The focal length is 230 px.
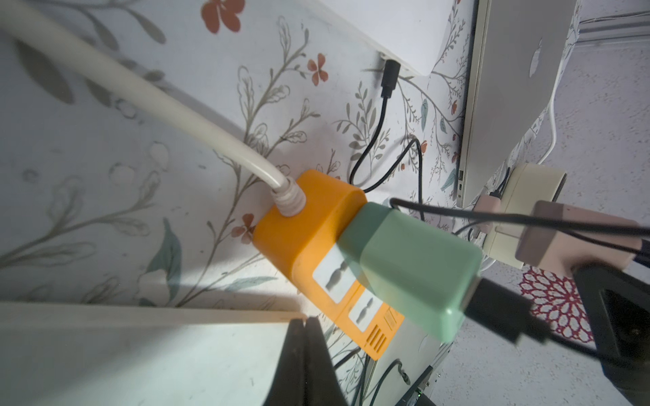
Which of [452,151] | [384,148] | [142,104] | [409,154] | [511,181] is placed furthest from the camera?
[511,181]

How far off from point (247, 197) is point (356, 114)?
70 mm

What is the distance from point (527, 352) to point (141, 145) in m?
0.846

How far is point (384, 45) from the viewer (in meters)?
0.106

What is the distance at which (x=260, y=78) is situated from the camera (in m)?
0.084

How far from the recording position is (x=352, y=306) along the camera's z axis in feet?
0.389

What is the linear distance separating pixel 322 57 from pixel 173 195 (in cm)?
7.9

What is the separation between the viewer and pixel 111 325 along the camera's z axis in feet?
0.234

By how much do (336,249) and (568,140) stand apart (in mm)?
737

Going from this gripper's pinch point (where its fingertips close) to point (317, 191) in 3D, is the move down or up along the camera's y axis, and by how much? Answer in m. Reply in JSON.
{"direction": "up", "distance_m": 0.055}

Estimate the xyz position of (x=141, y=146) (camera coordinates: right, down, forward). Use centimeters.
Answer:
(-5.0, -1.6, 6.8)

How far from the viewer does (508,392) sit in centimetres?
58.5

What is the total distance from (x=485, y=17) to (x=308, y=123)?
178 millimetres

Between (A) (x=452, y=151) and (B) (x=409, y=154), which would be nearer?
(B) (x=409, y=154)

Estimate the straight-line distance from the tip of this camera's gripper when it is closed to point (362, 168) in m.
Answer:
0.088

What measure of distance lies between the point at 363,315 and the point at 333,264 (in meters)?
0.051

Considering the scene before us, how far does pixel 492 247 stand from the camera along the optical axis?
0.477 metres

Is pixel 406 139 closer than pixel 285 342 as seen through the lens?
No

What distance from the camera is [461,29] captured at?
0.545 feet

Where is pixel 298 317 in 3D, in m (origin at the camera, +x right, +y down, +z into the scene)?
(-0.006, 0.064, 0.133)

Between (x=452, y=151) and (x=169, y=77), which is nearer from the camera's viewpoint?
(x=169, y=77)

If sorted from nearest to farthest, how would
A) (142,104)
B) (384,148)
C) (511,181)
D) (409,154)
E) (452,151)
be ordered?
(142,104) → (384,148) → (409,154) → (452,151) → (511,181)

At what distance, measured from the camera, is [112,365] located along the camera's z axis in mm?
75

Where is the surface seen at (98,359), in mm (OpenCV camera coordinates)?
(-66, 47, 71)

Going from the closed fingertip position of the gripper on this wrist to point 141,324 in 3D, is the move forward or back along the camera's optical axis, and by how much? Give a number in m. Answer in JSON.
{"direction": "back", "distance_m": 0.020}

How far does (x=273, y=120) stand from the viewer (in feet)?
0.304

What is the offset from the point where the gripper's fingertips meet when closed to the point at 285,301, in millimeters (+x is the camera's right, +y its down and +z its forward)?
(-14, 4, 37)
